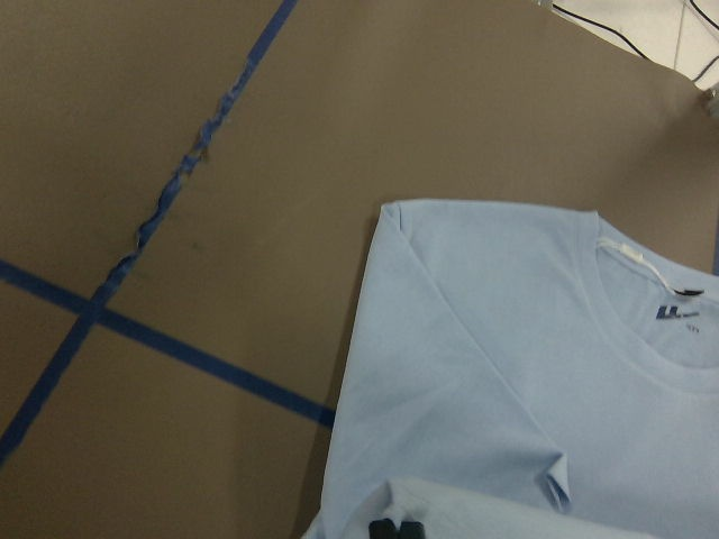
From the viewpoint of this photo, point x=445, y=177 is 39 cm away.
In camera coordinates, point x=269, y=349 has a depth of 31 cm.
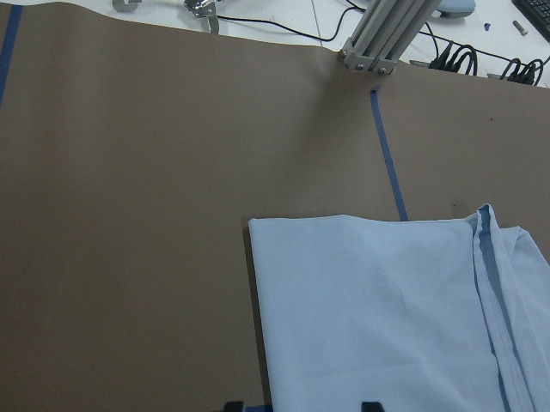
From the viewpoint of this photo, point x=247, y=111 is 43 cm away.
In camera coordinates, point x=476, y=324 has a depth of 40 cm.
